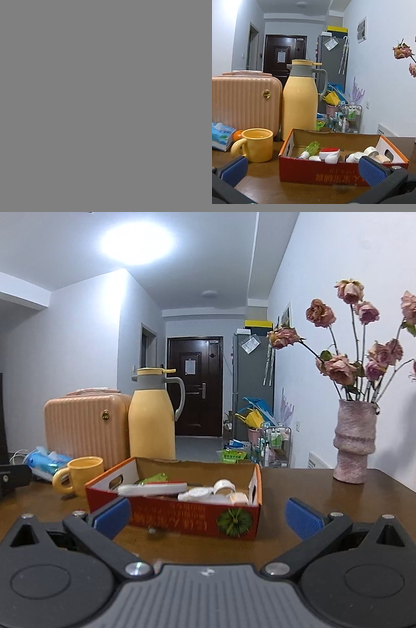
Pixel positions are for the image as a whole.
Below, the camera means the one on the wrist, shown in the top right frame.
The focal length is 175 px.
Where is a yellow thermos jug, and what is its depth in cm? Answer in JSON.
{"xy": [300, 103], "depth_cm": 62.4}
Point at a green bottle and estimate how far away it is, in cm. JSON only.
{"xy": [312, 146], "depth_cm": 56.1}
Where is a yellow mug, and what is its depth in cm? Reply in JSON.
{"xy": [257, 145], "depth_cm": 47.0}
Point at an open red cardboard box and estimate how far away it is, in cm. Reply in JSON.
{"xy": [323, 174], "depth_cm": 38.7}
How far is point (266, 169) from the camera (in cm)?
45.6
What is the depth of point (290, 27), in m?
4.438
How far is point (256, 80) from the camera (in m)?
0.592
